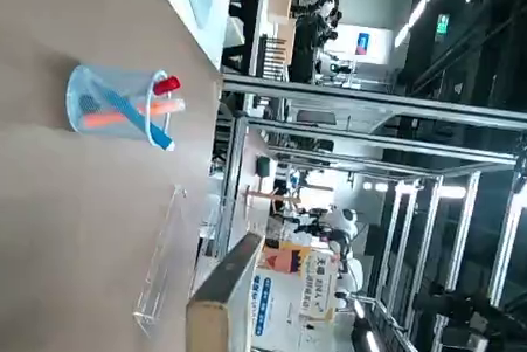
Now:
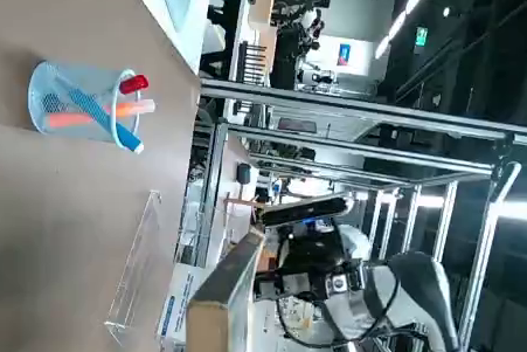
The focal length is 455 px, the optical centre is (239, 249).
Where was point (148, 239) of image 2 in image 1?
[174, 232]
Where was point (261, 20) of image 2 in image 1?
[280, 13]
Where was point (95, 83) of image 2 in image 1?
[128, 85]
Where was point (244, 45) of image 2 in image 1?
[264, 38]
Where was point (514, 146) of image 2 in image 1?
out of view
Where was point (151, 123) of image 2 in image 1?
[174, 119]
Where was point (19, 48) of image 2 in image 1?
[58, 53]
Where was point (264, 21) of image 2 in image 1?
[283, 14]
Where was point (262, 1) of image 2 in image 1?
out of view
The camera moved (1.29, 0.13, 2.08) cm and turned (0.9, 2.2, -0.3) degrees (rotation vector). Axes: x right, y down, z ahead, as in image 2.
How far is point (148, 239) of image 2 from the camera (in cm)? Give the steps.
Same point in image 1: (174, 232)
Lens distortion: small
Corrected for the turn = (174, 232) rotated by (-0.9, -2.2, 0.3) degrees = (156, 239)
Shift in x = 156 - 148 = 8 px, too small to triangulate
Depth ≈ 105.2 cm
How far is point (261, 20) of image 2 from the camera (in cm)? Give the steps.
Same point in image 1: (280, 13)
Lens distortion: small
Corrected for the turn = (280, 13) rotated by (-0.9, -2.2, 0.3) degrees = (263, 23)
Shift in y = 23 - 20 = 3 px, too small to triangulate
Depth ≈ 208.6 cm
